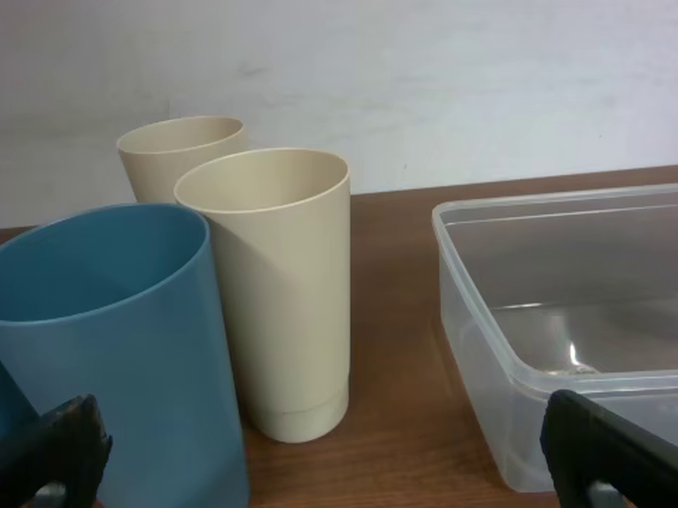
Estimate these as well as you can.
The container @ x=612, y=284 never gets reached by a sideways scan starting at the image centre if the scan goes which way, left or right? left
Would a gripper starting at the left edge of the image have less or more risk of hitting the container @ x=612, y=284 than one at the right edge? less
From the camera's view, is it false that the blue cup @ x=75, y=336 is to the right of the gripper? yes
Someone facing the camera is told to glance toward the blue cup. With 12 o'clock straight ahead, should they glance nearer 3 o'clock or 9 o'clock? 3 o'clock
